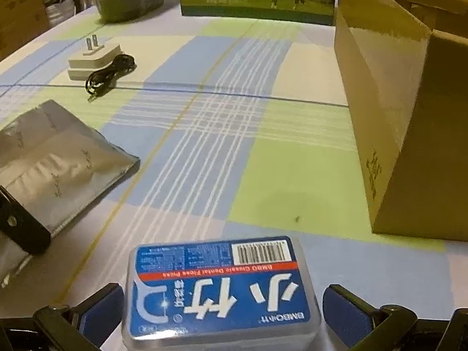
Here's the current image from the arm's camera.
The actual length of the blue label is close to 6.6 cm.
